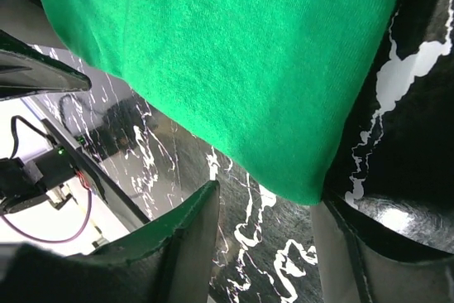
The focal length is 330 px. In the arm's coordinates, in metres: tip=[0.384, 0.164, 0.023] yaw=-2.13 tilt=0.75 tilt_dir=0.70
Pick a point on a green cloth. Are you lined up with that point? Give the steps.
Green cloth: at (249, 41)
Where the gripper would land if it went straight down: (287, 168)
Offset right in the image ≈ -0.008 m
Offset up in the image ≈ 0.065 m
Image right, in the arm's axes = (cos(yaw), sin(yaw)) = (cos(-2.13), sin(-2.13)) = (-0.531, -0.848)
Image up, in the arm's axes = (-sin(yaw), cos(yaw)) = (0.848, -0.531)
Move = offset right · image right + offset up · image up = -0.008 · (-0.531, -0.848) + 0.065 · (0.848, -0.531) = (0.059, -0.028) m
Goal = tip + move = (0.384, 0.164) + (0.059, -0.028) = (0.443, 0.136) m
Distance to move = √(0.059² + (-0.028)²) = 0.065 m
Lined up (within 0.02 m)? 0.065 ≥ 0.02, so no
